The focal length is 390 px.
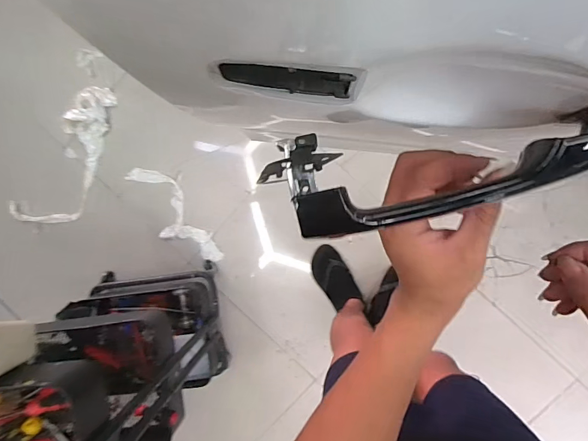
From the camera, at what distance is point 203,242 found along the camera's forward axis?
1.35 metres

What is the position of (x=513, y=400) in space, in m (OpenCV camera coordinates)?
(0.754, 0.617, 1.348)

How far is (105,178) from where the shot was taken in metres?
1.37

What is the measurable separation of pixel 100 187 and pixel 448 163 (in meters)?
1.37

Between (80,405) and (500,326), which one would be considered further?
(500,326)

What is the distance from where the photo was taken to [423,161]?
0.28 meters

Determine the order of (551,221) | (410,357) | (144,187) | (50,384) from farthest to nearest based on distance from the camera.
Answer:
1. (144,187)
2. (551,221)
3. (50,384)
4. (410,357)

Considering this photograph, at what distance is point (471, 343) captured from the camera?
4.555 ft

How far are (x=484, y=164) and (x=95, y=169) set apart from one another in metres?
1.36

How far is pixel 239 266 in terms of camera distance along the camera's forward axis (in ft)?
4.54

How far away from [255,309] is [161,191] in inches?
23.18

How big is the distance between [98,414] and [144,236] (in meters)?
1.01

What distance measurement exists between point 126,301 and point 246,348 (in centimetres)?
47.8

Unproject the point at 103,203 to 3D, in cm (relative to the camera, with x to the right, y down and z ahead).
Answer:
(-70.8, -6.5, 143.1)

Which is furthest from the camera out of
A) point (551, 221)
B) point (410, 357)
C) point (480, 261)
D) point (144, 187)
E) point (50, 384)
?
point (144, 187)

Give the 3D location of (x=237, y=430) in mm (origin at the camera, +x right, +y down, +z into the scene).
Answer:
(-214, 794, 1479)

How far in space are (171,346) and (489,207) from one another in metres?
0.88

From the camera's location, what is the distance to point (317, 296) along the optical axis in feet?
4.60

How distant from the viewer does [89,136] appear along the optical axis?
1316 mm

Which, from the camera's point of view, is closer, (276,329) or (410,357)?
(410,357)

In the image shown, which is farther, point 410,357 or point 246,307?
point 246,307

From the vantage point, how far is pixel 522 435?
1.974 ft

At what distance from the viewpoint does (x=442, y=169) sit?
0.27 m
